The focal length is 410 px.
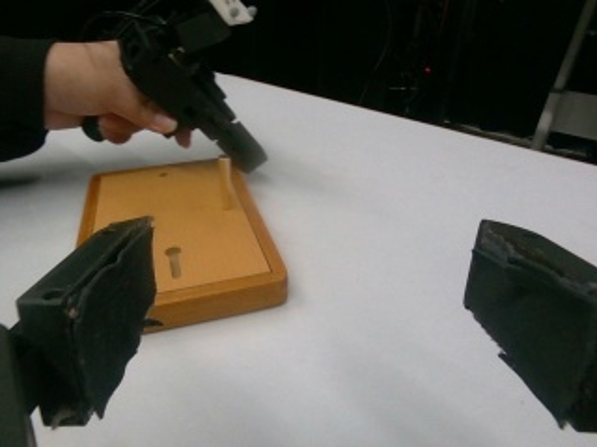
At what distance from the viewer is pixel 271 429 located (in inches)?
6.93

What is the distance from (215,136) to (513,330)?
27.3 centimetres

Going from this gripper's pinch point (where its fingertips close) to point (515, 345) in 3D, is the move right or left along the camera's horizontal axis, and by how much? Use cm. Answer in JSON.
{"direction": "right", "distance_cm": 4.2}

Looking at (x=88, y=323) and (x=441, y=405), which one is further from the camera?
(x=441, y=405)

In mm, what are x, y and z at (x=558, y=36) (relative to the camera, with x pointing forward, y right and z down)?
(1455, 893, -646)

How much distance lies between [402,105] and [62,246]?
1.884 metres

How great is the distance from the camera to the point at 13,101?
28.1 cm

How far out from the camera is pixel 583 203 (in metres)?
0.351

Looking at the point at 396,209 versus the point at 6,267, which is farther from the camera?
the point at 396,209

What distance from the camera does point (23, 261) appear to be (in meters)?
0.263

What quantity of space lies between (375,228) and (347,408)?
0.153 meters

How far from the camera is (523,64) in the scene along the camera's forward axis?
153.2 centimetres

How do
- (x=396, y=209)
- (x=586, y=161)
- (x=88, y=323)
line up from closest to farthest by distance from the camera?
(x=88, y=323)
(x=396, y=209)
(x=586, y=161)

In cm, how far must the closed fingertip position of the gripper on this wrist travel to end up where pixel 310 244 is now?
17.8

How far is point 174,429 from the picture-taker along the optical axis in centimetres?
17.4

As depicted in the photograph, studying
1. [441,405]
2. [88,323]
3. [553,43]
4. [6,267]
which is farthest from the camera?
[553,43]

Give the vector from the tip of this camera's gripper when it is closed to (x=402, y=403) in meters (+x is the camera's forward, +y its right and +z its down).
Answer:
(0.078, 0.047, 0.077)

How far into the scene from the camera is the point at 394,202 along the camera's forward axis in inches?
13.55

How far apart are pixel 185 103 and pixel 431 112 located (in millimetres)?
1703

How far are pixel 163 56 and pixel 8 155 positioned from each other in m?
0.163

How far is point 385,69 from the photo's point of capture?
1.593 m

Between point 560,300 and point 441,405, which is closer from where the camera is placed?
point 560,300

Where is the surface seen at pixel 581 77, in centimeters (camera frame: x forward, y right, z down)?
(148.7, 98.8, -51.4)

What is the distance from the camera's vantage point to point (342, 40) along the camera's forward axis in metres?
1.562

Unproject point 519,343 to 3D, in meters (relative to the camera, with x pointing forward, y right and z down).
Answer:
(0.082, 0.043, 0.024)

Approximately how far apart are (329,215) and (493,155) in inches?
8.44

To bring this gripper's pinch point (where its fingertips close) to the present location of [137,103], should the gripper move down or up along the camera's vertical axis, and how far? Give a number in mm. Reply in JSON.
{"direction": "up", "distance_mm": 97}
